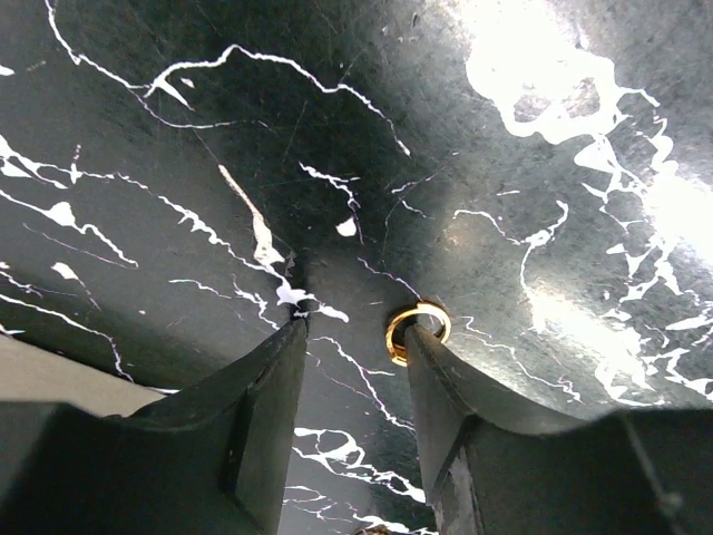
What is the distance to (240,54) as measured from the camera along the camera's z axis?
10.1cm

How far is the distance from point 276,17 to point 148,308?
0.325 feet

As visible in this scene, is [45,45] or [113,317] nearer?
[45,45]

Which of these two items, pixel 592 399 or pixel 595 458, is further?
pixel 592 399

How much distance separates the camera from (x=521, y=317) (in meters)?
0.149

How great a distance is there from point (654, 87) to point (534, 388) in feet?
0.366

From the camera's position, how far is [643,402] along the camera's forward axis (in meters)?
0.176

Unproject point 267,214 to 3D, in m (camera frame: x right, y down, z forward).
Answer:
(-0.026, -0.016, 0.125)

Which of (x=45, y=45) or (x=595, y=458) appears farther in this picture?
(x=45, y=45)

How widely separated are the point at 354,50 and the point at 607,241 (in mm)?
93

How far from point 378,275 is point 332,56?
0.065 metres

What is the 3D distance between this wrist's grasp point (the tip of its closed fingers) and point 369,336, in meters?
0.008

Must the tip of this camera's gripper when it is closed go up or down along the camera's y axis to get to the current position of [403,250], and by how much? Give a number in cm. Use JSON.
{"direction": "up", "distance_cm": 2.6}

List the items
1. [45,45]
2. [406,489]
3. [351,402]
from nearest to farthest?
[45,45] → [351,402] → [406,489]

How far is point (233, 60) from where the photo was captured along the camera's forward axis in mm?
102

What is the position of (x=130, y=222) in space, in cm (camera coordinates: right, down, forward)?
(-6.6, -1.4, 12.6)

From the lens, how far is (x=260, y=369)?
9.4 centimetres

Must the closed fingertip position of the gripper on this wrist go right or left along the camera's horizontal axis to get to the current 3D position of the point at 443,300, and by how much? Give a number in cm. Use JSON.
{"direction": "right", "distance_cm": 3.0}

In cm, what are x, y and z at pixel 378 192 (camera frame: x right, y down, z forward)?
(0.6, -2.2, 12.2)

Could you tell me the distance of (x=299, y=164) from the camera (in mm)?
117

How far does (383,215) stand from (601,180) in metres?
0.061

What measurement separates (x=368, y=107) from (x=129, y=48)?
0.058 meters

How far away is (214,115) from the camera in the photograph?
0.109 m

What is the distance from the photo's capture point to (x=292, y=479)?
0.206 metres

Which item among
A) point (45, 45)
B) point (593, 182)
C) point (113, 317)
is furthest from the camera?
point (113, 317)

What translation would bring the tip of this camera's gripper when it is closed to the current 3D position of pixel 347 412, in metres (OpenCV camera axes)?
(-0.003, 0.038, 0.028)

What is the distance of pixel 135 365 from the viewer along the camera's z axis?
0.160 metres
